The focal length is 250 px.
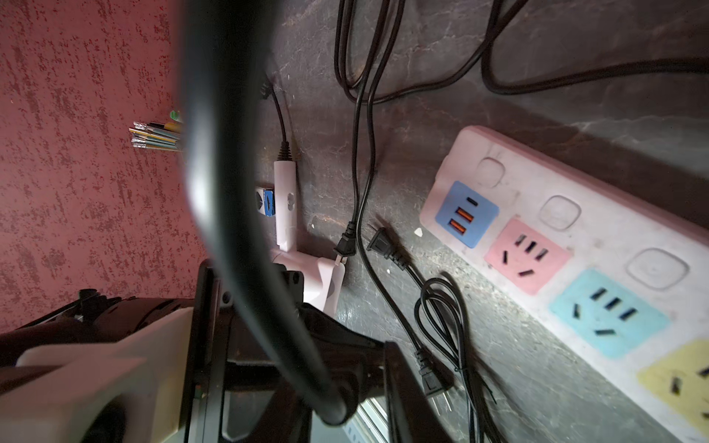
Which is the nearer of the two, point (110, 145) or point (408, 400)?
point (408, 400)

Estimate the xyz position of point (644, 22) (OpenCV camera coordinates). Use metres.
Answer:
(0.145, -0.089, 0.122)

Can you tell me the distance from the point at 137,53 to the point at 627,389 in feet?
2.427

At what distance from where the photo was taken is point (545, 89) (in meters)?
0.154

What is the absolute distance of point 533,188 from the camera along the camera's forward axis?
14.3cm

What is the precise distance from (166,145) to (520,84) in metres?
0.553

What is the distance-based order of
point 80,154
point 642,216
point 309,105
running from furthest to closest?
point 80,154 → point 309,105 → point 642,216

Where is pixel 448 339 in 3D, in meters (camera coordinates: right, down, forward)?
(0.093, 0.108, 0.234)

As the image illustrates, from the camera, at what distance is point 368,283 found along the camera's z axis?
12.32 inches

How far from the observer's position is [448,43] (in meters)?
0.192

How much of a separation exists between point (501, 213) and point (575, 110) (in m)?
0.068

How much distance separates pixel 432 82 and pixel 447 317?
196 millimetres

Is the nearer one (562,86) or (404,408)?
(404,408)

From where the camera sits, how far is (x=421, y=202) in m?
0.235

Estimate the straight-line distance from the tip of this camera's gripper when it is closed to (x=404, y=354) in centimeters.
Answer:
22.2

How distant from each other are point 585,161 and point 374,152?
0.166 metres

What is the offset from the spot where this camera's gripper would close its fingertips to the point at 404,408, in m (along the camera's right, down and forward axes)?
(0.014, -0.005, -0.031)

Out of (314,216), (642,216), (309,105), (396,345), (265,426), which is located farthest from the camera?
(314,216)

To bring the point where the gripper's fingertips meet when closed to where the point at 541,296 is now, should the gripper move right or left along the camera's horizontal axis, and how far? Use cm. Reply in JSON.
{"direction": "right", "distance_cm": 11.4}

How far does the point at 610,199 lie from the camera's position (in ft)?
0.395

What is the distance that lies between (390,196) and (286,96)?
0.242m

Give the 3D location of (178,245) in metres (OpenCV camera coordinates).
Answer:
(-0.457, 0.070, 0.662)

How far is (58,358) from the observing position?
0.221 ft

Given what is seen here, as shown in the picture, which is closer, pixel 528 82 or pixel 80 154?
pixel 528 82

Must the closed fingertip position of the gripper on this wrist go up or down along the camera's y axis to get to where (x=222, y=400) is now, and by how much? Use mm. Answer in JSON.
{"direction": "down", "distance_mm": 28}

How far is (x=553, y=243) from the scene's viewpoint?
140mm

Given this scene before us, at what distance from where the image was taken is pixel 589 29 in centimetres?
13.6
